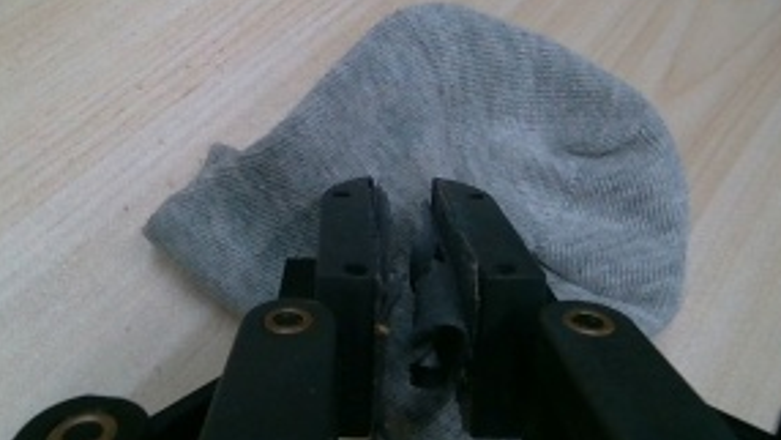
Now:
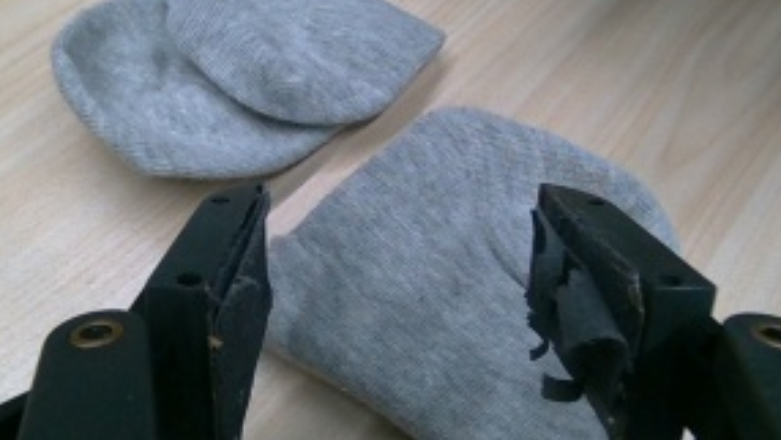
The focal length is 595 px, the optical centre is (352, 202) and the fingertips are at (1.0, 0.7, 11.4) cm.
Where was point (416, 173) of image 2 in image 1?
[374, 94]
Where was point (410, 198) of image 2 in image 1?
[367, 126]
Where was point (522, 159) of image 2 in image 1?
[509, 72]
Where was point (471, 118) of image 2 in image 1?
[447, 20]
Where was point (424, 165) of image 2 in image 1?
[385, 82]
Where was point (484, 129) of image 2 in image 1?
[464, 34]
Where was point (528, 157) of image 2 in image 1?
[516, 69]
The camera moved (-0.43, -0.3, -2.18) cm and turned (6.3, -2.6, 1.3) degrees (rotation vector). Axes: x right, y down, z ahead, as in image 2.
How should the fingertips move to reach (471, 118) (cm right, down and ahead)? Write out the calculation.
Match in image 1: (447, 20)
Lens distortion: small
Corrected for the turn = (447, 20) rotated by (-6.3, 2.6, -1.3) degrees = (469, 86)
Disparity in y = 86 - 118 = -32 px
Pixels from centre = 86 - 202 = -116 px
Depth = (focal length * move down - pixels from centre * move ahead) / disparity = (595 * (-0.3) - (-116) * (-2.18)) / (-32) = (-178.5 - 252.88) / (-32) = -431.38 / (-32) = 13.5 cm
Right of the camera = (x - centre x) * depth / focal length = (471 - 352) * 13.5 / 595 = 2.7 cm
Down from the camera = (y - centre y) * depth / focal length = (118 - 202) * 13.5 / 595 = -1.9 cm
From the fingertips = (right, down, depth) - fingertips = (2.7, -1.9, 13.5) - (1.0, 0.7, 11.4) = (1.7, -2.6, 2.1) cm
Is that point where the fingertips would close? no
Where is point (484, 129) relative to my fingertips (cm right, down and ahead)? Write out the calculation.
Match in image 1: (464, 34)
Lens distortion: small
Corrected for the turn = (464, 34) rotated by (-6.3, 2.6, -1.3) degrees = (486, 99)
Disparity in y = 99 - 129 = -30 px
Pixels from centre = 99 - 202 = -103 px
Depth = (focal length * move down - pixels from centre * move ahead) / disparity = (595 * (-0.3) - (-103) * (-2.18)) / (-30) = (-178.5 - 224.54) / (-30) = -403.04 / (-30) = 13.4 cm
Right of the camera = (x - centre x) * depth / focal length = (484 - 352) * 13.4 / 595 = 3.0 cm
Down from the camera = (y - centre y) * depth / focal length = (129 - 202) * 13.4 / 595 = -1.6 cm
From the fingertips = (right, down, depth) - fingertips = (3.0, -1.6, 13.4) - (1.0, 0.7, 11.4) = (2.0, -2.3, 2.0) cm
Is that point where the fingertips would close? no
